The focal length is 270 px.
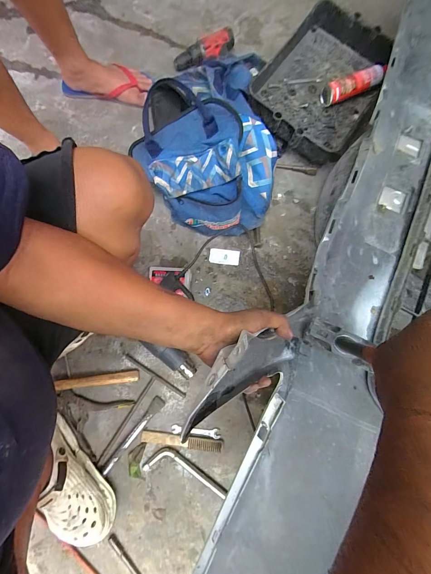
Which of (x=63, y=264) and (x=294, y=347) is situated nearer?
(x=63, y=264)

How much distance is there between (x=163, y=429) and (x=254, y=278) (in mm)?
448

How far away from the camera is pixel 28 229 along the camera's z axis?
0.876ft

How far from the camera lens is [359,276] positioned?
547 mm

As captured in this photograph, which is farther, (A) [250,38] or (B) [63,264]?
(A) [250,38]

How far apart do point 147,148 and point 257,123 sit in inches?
11.50

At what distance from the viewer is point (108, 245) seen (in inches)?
13.92

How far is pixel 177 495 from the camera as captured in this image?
2.064ft

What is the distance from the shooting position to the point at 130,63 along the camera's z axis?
821 millimetres

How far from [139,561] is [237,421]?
0.37 meters

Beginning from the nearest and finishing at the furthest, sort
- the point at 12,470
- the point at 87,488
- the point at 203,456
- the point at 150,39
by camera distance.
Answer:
1. the point at 12,470
2. the point at 87,488
3. the point at 203,456
4. the point at 150,39

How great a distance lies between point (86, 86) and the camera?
2.486ft

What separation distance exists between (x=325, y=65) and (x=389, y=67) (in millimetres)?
272

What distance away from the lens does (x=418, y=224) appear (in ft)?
1.84

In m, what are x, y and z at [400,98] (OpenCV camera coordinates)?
(0.443, -0.450, 0.637)

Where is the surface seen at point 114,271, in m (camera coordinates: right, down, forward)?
(-0.115, -0.017, 0.303)

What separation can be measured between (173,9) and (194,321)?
1.09 meters

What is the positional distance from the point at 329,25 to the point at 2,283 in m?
1.10

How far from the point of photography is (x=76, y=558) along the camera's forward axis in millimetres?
600

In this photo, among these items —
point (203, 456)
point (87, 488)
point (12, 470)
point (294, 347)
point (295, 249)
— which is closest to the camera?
point (12, 470)

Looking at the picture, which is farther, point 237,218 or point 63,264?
point 237,218

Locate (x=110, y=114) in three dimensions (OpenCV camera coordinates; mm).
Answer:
(-308, -511, 787)

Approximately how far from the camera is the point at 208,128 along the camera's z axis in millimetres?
718
